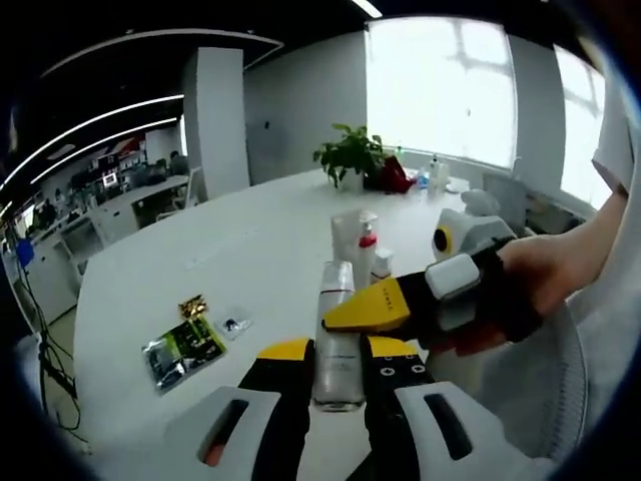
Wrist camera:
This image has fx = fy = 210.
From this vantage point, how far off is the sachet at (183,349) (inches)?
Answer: 10.9
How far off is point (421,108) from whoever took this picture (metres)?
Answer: 1.835
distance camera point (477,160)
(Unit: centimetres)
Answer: 171.5
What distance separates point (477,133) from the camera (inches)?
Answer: 62.5
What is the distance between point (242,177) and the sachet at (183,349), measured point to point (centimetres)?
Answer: 308.9
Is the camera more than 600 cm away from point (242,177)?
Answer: No
